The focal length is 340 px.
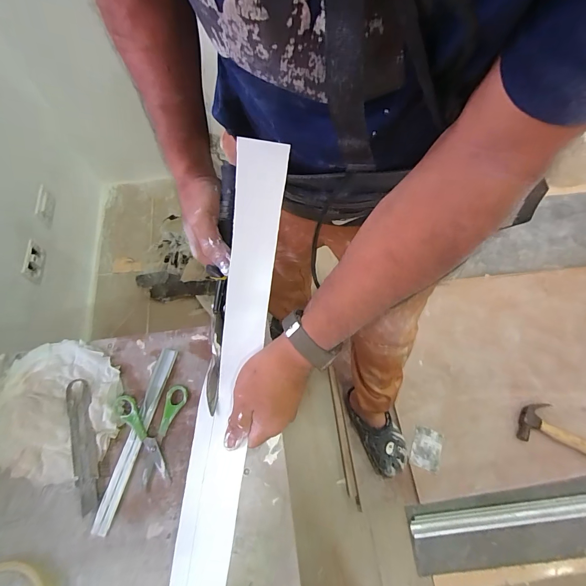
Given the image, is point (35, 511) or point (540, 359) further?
point (540, 359)

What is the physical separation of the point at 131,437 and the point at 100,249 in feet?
3.419

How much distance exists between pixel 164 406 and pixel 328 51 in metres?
0.434

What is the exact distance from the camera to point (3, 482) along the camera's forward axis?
0.409 meters

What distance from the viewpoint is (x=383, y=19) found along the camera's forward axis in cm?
19.7

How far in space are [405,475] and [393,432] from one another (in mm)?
114

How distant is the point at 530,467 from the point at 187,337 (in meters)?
0.973

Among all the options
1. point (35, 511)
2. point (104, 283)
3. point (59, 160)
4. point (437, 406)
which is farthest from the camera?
point (104, 283)

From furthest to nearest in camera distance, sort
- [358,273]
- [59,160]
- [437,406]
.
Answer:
1. [59,160]
2. [437,406]
3. [358,273]

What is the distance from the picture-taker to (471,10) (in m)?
0.165

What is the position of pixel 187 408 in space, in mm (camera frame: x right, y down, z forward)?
(-141, 155, 453)

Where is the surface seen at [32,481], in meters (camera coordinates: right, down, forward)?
(-0.314, 0.227, 0.408)

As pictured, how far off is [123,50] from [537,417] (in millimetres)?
1184

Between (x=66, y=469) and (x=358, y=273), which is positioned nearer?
(x=358, y=273)

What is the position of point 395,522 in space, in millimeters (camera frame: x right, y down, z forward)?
(266, 596, 877)

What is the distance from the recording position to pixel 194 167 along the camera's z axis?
1.089 feet

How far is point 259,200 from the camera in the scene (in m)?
0.287

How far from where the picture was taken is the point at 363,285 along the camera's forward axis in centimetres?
26.2

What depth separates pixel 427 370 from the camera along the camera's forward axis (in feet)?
3.391

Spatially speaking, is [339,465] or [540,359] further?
[540,359]

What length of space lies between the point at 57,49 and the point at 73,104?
0.517 feet

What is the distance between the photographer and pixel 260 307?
0.328m

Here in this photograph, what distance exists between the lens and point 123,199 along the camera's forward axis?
139.8cm
